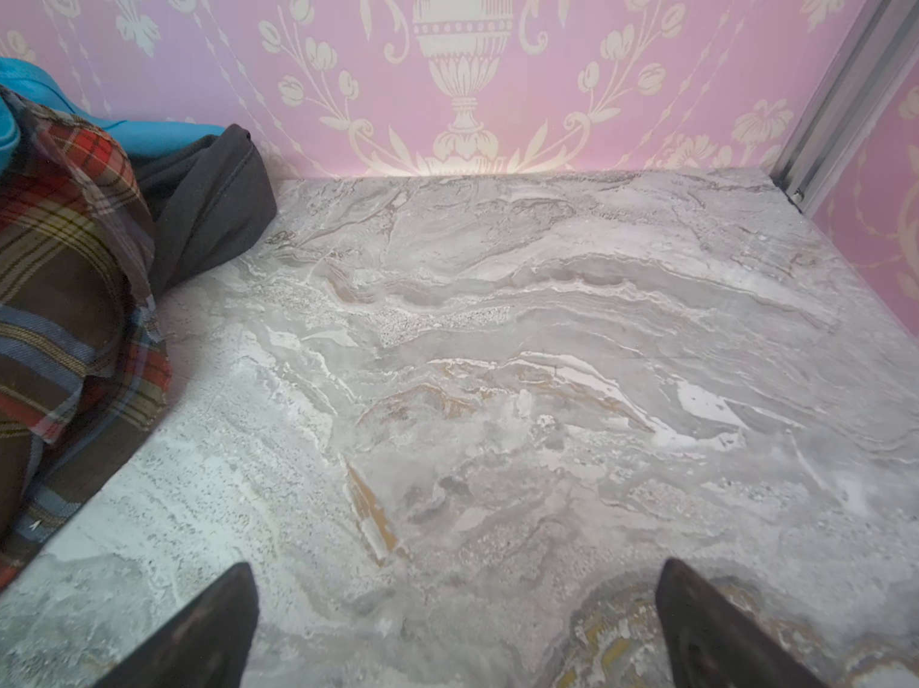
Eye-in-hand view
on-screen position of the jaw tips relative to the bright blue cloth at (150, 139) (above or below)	Below
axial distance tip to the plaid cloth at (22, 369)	9.8 cm
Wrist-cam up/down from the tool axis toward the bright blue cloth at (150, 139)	Up
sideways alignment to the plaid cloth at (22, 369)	Left: 18.9 cm
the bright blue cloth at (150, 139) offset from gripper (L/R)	Left: 23.8 cm
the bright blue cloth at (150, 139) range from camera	32.5 cm
